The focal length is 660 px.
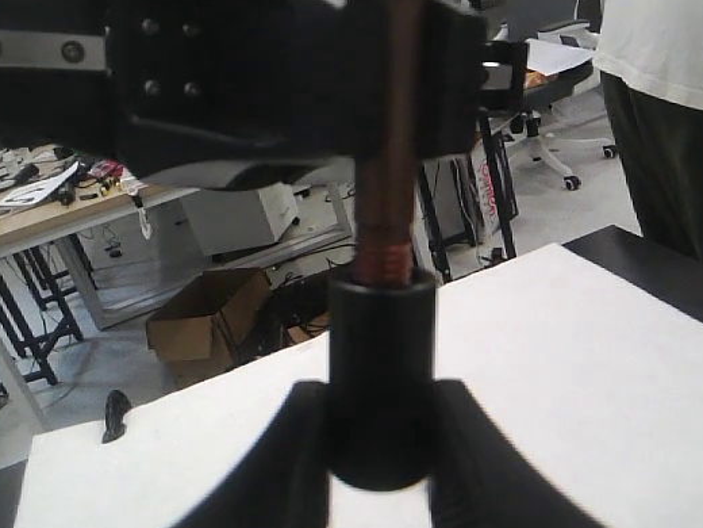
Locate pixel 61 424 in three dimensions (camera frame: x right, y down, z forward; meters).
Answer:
(-0.943, 0.521, 2.239)

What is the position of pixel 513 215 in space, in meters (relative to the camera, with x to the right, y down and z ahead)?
(0.643, -0.191, 2.616)

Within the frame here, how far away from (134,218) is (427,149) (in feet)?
12.207

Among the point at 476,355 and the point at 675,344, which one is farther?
the point at 476,355

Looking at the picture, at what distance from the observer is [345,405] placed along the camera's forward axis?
0.107m

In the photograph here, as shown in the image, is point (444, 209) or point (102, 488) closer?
point (102, 488)

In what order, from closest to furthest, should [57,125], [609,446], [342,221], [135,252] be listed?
[57,125]
[609,446]
[342,221]
[135,252]

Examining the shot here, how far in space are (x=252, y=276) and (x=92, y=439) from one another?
1.558 meters

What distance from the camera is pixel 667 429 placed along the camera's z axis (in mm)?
457

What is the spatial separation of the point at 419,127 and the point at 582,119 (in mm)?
3628

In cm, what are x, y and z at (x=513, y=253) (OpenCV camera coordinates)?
(55.2, -3.5, 224.6)

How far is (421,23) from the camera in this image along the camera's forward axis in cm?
9.3

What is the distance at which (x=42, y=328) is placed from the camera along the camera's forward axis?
2.863 meters

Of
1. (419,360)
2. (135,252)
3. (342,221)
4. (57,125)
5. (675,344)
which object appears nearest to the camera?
(419,360)

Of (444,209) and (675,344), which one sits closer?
(675,344)

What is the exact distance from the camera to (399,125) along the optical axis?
0.315 feet

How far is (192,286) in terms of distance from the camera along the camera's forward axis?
2280 millimetres

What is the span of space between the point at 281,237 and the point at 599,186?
4.827 feet

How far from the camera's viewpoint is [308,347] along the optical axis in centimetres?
70.3

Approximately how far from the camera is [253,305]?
7.076 feet

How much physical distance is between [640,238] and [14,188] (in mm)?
1954

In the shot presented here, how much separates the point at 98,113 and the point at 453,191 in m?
2.358

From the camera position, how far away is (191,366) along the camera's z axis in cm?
211.4
